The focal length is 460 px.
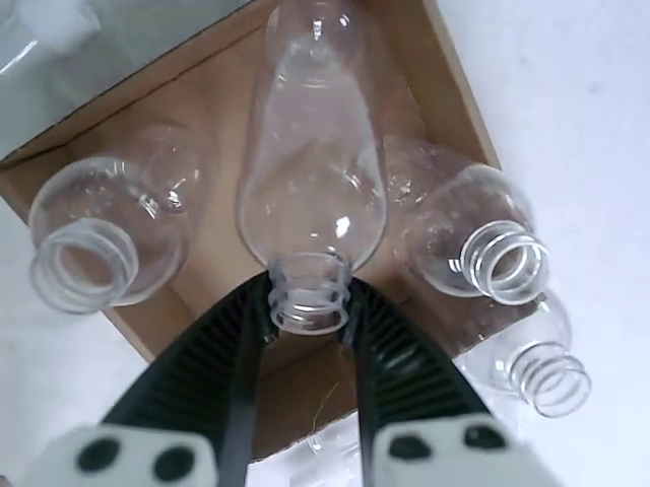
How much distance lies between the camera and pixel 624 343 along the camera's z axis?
0.261m

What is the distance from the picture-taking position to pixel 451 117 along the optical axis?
0.557 feet

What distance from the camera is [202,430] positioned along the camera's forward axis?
0.081 m

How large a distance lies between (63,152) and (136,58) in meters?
0.048

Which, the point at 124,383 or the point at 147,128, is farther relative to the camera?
the point at 124,383

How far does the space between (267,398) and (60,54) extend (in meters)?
0.176

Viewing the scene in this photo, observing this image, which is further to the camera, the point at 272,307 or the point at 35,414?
the point at 35,414

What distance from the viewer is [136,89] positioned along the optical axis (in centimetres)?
16.4

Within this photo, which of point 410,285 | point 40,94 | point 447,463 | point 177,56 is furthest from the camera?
point 410,285

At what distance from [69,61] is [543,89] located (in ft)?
0.659

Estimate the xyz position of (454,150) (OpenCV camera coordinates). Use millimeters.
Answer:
(47, -38, 185)

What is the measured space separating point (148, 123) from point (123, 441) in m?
0.150

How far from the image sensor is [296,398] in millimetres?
221

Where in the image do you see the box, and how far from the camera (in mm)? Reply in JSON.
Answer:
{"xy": [219, 132], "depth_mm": 198}

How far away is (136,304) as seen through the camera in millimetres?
182

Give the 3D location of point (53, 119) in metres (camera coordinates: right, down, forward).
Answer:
(-0.117, -0.052, 0.190)

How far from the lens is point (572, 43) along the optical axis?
0.201m

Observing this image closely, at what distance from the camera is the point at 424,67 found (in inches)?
6.59
